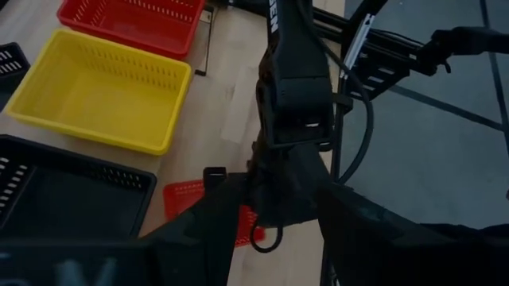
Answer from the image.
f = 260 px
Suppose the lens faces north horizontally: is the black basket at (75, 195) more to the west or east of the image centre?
west
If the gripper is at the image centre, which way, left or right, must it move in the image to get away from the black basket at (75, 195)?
right
